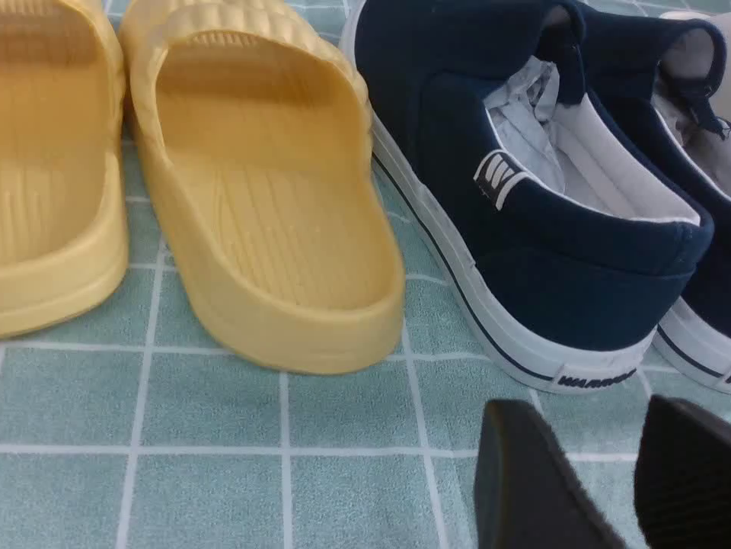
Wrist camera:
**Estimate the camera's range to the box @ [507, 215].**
I can't tell, because I don't see any box.

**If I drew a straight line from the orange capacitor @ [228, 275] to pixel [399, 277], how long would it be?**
There isn't an orange capacitor in this view.

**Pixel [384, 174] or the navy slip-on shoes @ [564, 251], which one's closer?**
The navy slip-on shoes @ [564, 251]

